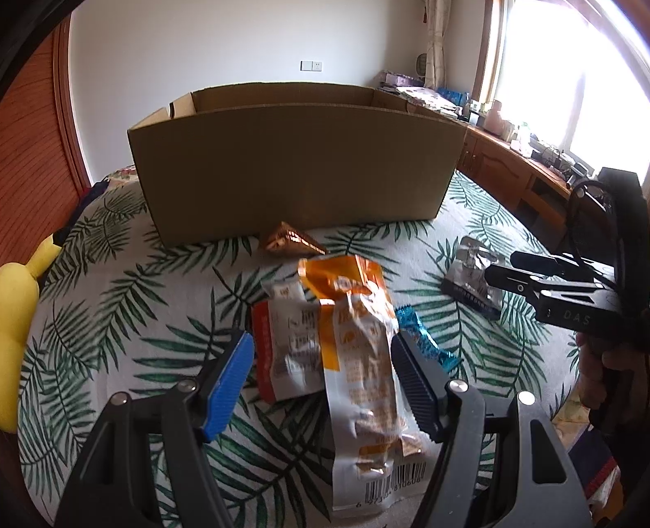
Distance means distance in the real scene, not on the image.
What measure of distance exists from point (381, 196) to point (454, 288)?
0.110 meters

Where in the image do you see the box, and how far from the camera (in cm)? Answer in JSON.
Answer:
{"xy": [293, 162], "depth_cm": 18.5}

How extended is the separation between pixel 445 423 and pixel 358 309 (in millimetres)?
85

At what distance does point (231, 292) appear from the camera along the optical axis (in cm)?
18.3

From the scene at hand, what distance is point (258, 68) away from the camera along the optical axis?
1.388 metres

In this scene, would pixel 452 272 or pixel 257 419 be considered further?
pixel 452 272

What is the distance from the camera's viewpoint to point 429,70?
1397mm

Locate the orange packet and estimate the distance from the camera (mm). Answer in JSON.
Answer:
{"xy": [362, 350], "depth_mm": 128}

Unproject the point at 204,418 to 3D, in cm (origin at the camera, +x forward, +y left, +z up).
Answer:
(6.0, 3.7, -4.7)

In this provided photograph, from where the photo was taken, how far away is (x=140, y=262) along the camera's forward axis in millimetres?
193

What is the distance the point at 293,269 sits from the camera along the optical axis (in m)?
0.205

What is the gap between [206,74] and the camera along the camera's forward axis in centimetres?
127.4

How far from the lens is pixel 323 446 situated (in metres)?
0.112

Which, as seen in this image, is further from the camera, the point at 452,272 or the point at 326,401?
the point at 452,272

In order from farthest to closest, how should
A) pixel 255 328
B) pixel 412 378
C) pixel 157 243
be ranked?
1. pixel 157 243
2. pixel 255 328
3. pixel 412 378

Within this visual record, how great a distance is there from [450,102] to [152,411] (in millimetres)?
2042

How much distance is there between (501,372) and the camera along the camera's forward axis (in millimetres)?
147

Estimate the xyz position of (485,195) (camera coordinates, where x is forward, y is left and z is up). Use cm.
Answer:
(36.0, -27.6, 11.9)

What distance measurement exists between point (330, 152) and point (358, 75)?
210.0cm
